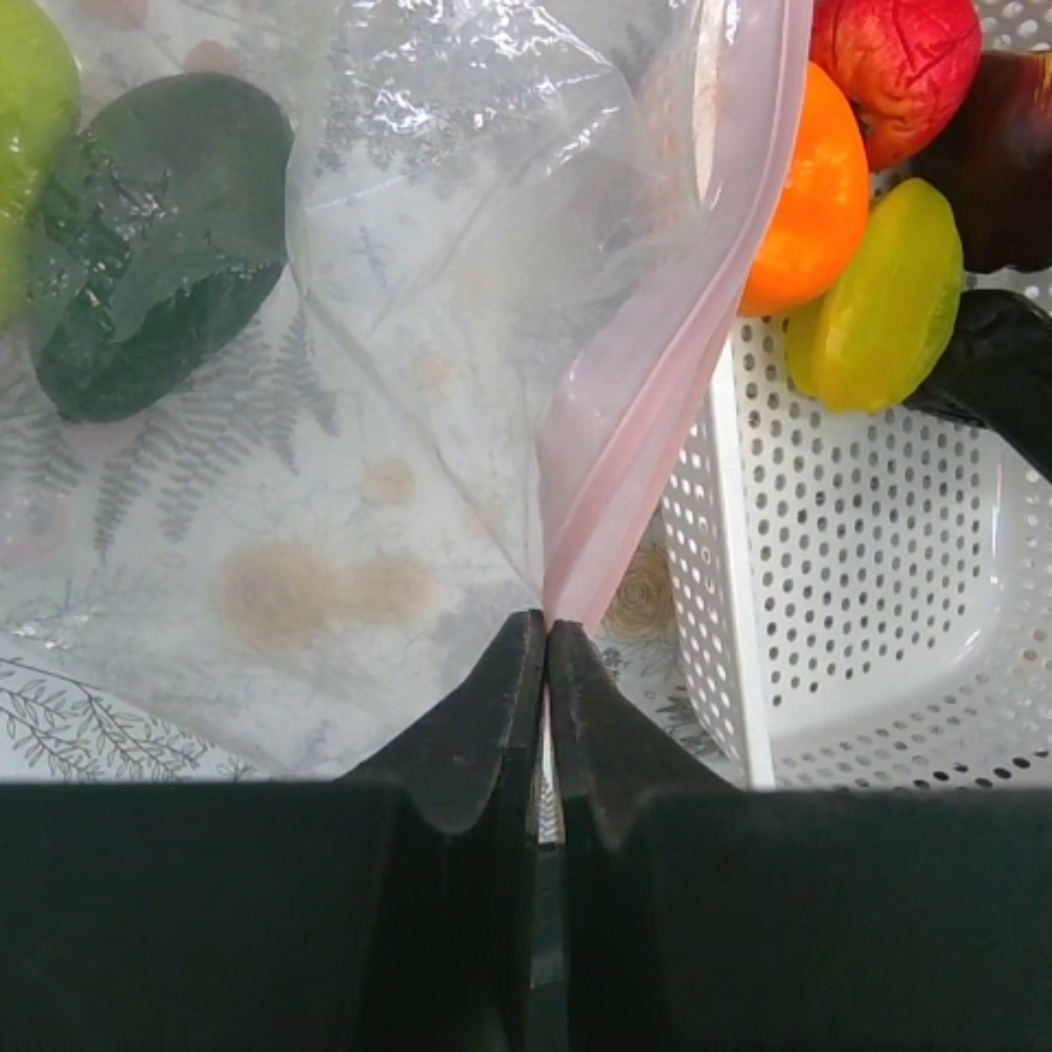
A card covers exactly one half of the image, left or right. Which half must it be if the yellow-green fruit at x=864, y=345 is hidden? right
Measured horizontally, which side edge of the photo is a shorter distance from the red apple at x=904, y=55: left or right? right
